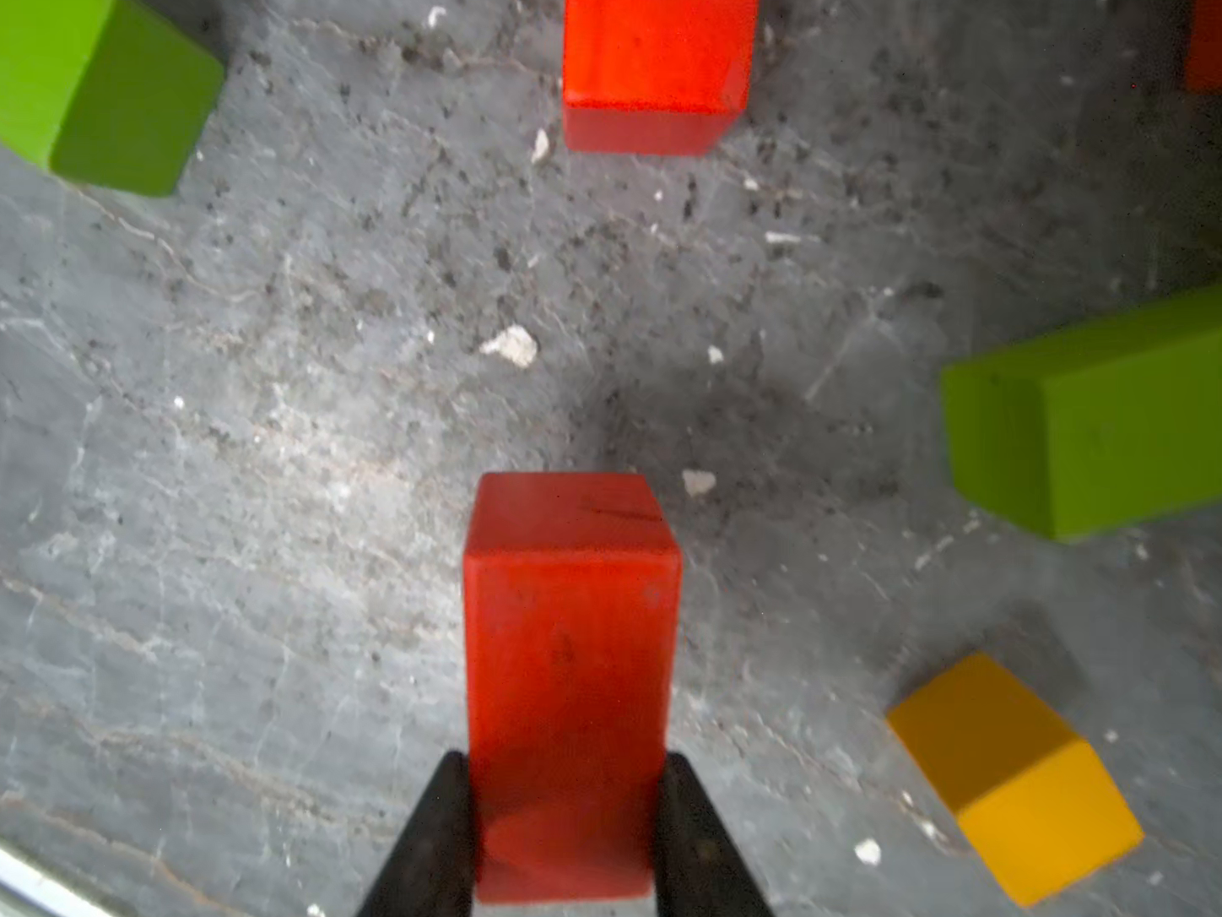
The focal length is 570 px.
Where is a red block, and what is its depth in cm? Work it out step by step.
Position in the image: (572, 556)
Opposite edges: (467, 688), (669, 688)
Size in the image = 669 - 467 = 202 px
Real size ~ 2.8 cm
Distance = focal length * real size / size in the image = 570 * 2.8 / 202 = 7.9 cm
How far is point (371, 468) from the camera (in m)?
0.13
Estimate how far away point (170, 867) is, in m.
0.16
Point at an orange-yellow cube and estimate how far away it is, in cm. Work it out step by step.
Position in the image: (1017, 775)
Opposite edges: (955, 816), (1076, 734)
Size in the image = sqrt((1076 - 955)**2 + (816 - 734)**2) = 146 px
Real size ~ 2.8 cm
Distance = focal length * real size / size in the image = 570 * 2.8 / 146 = 10.9 cm
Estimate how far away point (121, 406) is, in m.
0.13
